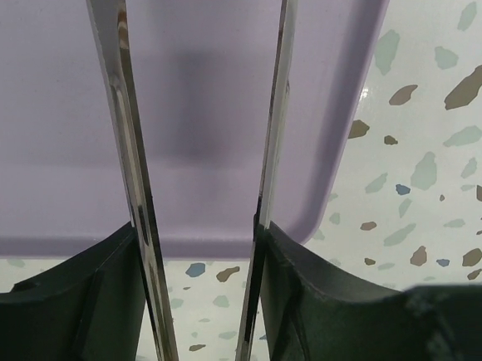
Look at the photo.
the purple tray near (37,187) left/right of gripper ... left
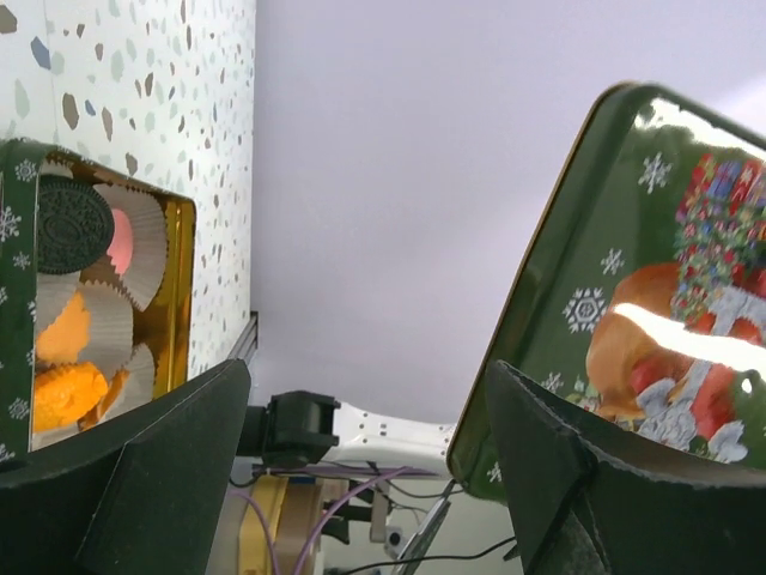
the paper cup near (108,350) left/right of gripper ... left
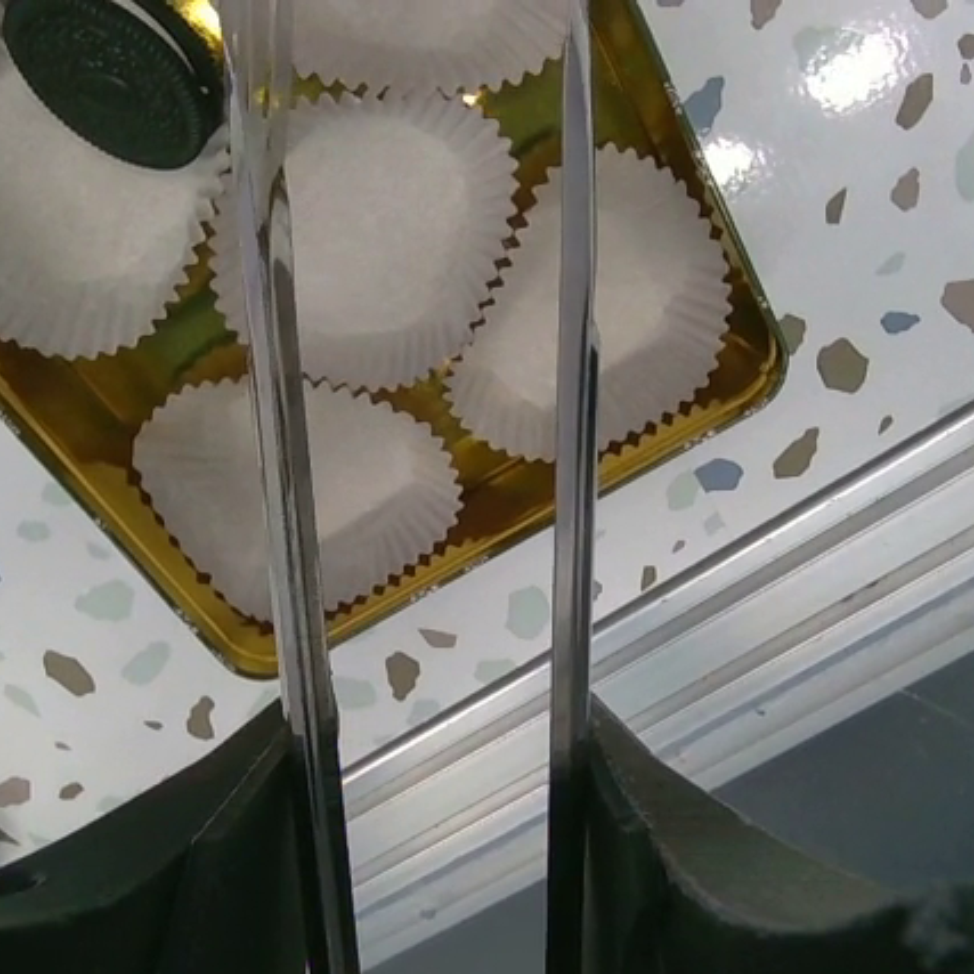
the tray near (76,411) left/right of gripper ... left
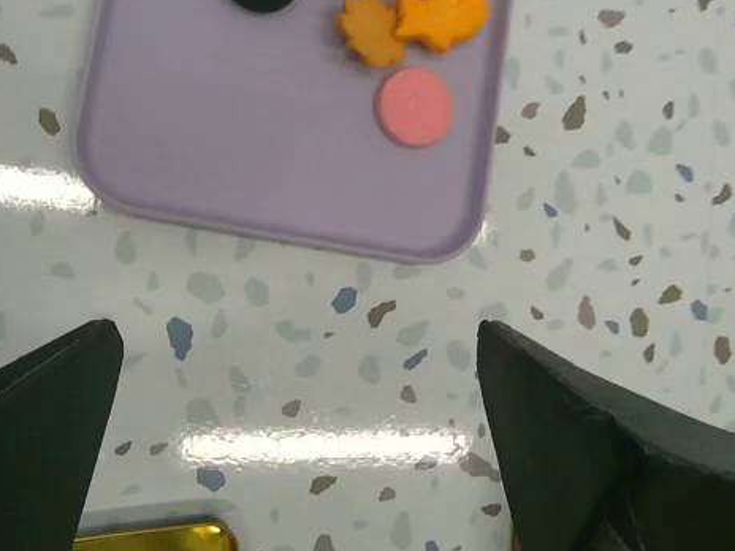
the purple tray near (227,116) left/right of gripper ... left
